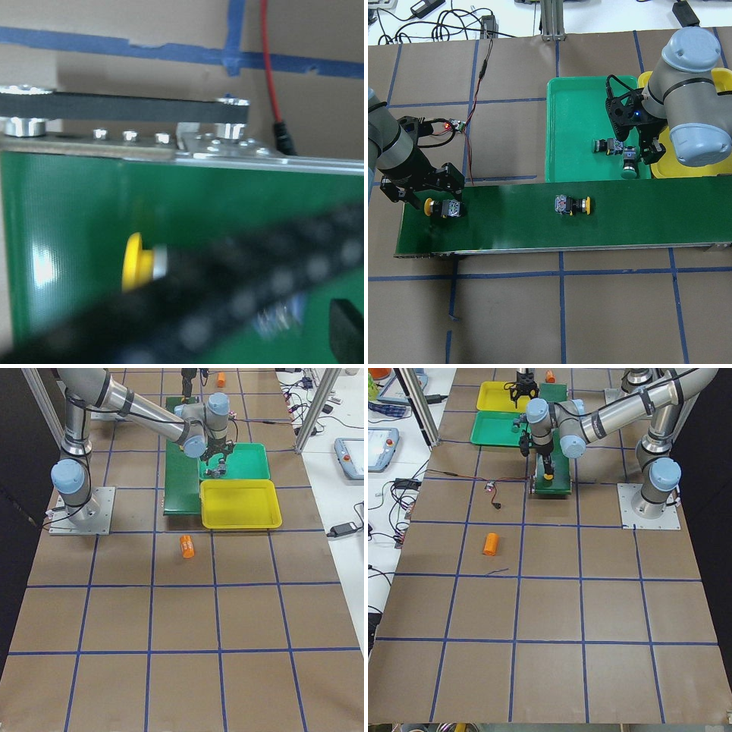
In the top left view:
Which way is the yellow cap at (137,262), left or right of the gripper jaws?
Hmm, left.
